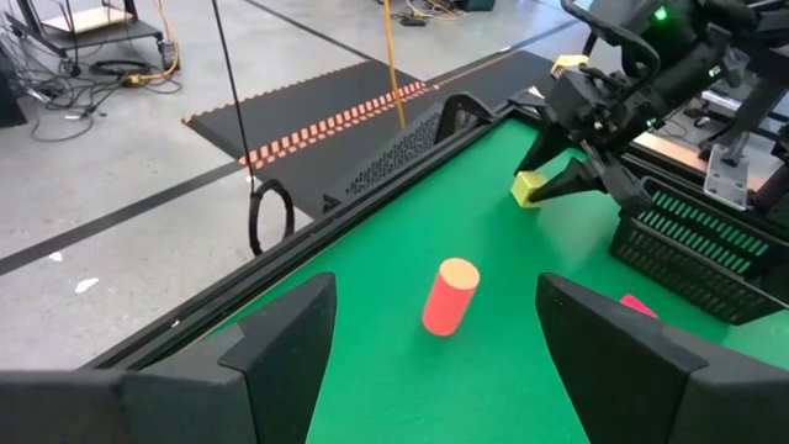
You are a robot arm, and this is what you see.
1. Tell me how wide the salmon cylinder near [449, 296] is.
a. 30 mm
b. 15 mm
c. 60 mm
d. 122 mm
a
